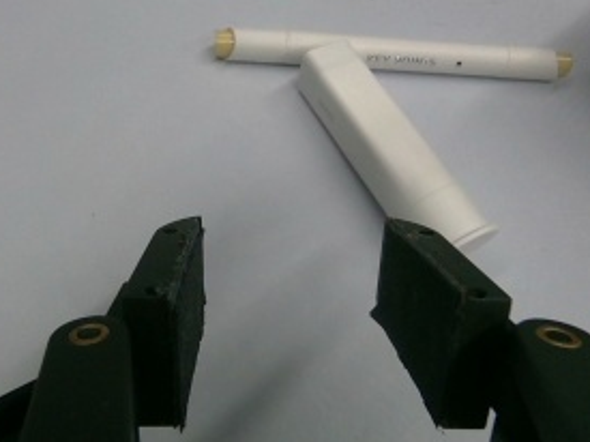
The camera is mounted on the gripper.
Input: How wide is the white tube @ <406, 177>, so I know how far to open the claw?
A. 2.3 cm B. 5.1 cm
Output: A
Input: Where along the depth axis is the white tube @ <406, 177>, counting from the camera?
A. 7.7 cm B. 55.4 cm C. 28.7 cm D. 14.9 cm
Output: D
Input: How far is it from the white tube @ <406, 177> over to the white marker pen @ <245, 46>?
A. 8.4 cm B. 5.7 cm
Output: A
